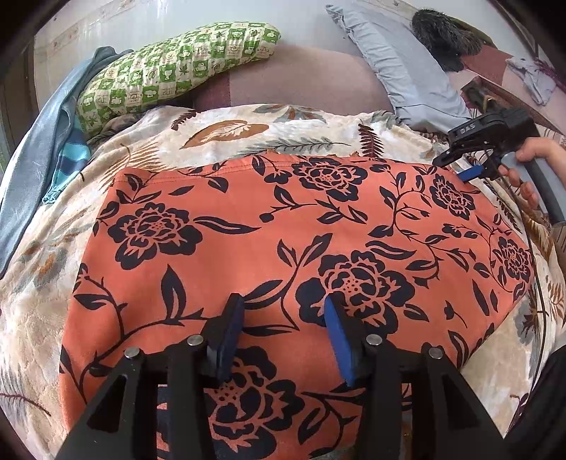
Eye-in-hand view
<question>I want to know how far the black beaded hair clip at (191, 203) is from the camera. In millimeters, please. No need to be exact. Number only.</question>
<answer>Black beaded hair clip not found.</answer>
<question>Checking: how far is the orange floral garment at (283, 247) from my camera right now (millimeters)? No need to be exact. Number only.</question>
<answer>151</answer>
